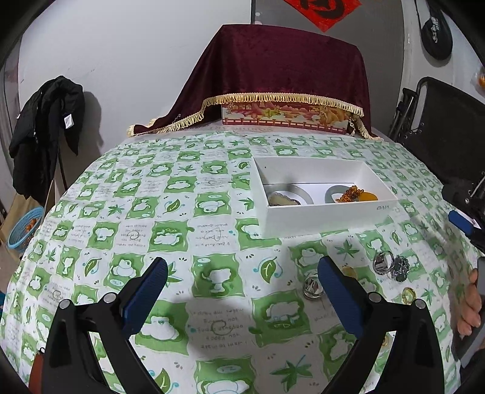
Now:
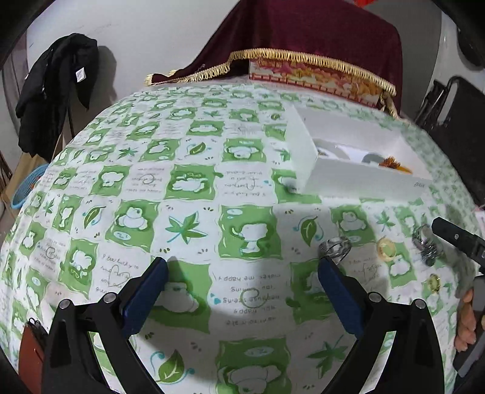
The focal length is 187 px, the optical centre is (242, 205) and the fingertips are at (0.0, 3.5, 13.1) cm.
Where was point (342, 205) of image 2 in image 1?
[301, 243]
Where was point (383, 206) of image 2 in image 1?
[346, 236]
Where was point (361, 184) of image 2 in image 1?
[319, 221]
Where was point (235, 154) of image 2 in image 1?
[204, 209]
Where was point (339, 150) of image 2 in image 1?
[300, 190]
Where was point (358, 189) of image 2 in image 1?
[317, 225]
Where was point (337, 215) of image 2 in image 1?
[296, 253]
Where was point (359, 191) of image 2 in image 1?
[319, 227]
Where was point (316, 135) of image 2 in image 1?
[277, 180]
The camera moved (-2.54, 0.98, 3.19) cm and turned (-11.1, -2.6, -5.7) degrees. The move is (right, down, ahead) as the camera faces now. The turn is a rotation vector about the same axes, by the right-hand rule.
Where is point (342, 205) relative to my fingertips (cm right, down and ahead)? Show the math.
Match in image 1: (301, 243)
Lens distortion: too large to triangulate
Estimated depth ≈ 16.0 cm
Right of the camera ≈ 9.4 cm
Down from the camera ≈ -0.1 cm
Offset = (right, down, depth) − fingertips = (9.4, -0.1, 16.0) − (0.0, 3.5, 13.1) = (9.4, -3.6, 2.9) cm
Would closing now pinch that exact spot? no
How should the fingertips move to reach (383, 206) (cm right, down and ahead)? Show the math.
Match in image 1: (346, 236)
Lens distortion: too large to triangulate
Estimated depth ≈ 16.3 cm
Right of the camera ≈ 15.5 cm
Down from the camera ≈ 0.1 cm
Offset = (right, down, depth) − fingertips = (15.5, 0.1, 16.3) − (0.0, 3.5, 13.1) = (15.5, -3.4, 3.2) cm
Would closing now pinch that exact spot? no
